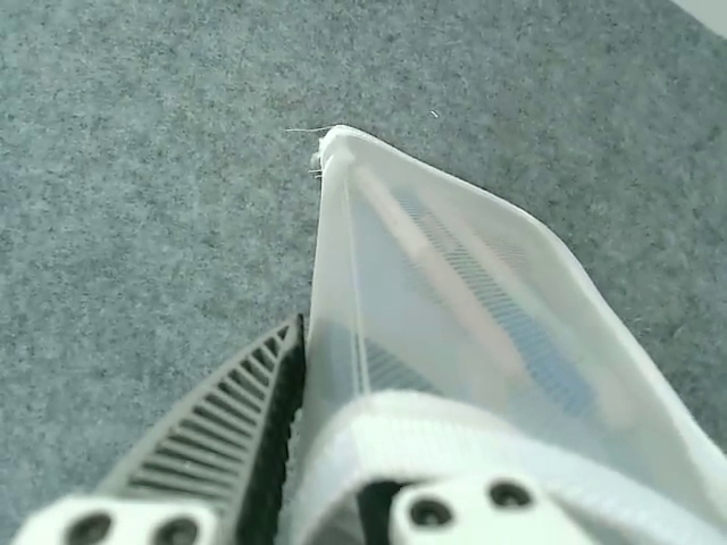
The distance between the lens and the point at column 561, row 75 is 0.317 m.
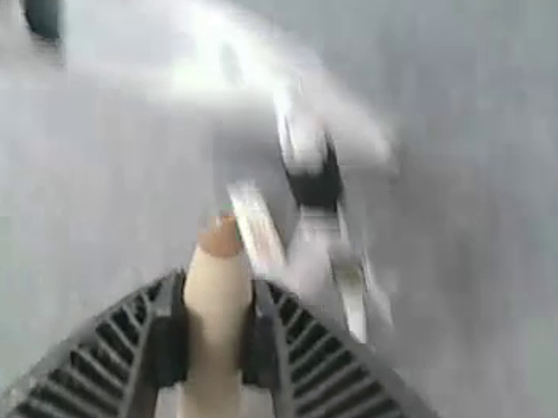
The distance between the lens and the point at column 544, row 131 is 0.411 m.
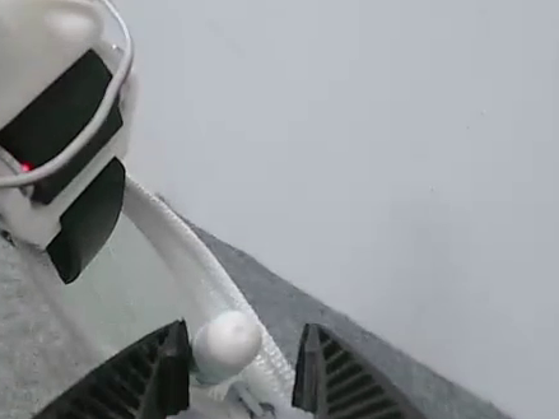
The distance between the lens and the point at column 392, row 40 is 0.434 m.
